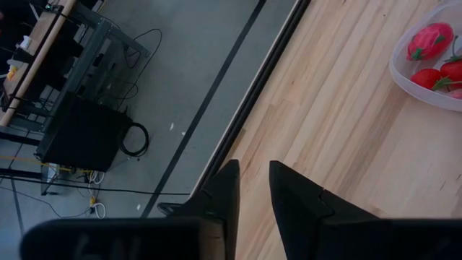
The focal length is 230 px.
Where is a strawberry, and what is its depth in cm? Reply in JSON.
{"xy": [430, 42], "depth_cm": 35.5}
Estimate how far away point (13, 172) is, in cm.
279.2
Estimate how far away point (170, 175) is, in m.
1.88
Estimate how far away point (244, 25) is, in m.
1.98
